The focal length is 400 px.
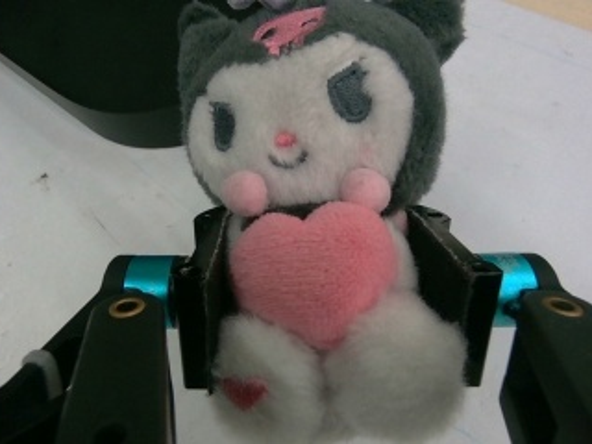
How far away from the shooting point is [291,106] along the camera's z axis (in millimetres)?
83

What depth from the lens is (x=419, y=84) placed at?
0.083 m

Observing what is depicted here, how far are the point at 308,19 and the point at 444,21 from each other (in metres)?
0.035

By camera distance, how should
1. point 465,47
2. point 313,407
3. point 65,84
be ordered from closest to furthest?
1. point 313,407
2. point 465,47
3. point 65,84

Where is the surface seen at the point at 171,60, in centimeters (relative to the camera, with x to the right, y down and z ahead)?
(-7.7, -9.9, 24.1)

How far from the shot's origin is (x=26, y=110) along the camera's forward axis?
24.2 cm

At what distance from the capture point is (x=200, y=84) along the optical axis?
8.9 cm

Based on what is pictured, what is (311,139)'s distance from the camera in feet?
0.274

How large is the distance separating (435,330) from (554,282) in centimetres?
2.6

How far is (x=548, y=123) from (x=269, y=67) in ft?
0.556

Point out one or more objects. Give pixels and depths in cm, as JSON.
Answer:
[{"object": "plush toy", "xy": [311, 230], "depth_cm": 7.7}]

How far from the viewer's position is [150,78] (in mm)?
237

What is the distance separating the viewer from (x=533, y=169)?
0.611 feet

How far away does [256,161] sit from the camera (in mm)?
86

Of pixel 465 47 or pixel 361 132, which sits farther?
pixel 465 47

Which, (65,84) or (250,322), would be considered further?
(65,84)

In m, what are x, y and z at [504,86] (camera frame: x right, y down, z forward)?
(0.105, -0.069, 0.208)

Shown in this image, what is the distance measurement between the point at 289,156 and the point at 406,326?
4.0cm
